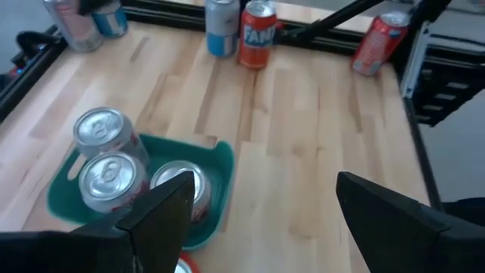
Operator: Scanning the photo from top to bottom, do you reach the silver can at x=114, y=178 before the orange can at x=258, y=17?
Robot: No.
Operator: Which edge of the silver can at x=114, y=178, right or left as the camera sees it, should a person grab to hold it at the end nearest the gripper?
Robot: Right.
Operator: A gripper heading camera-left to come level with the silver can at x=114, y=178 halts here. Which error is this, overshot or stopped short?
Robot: Stopped short.
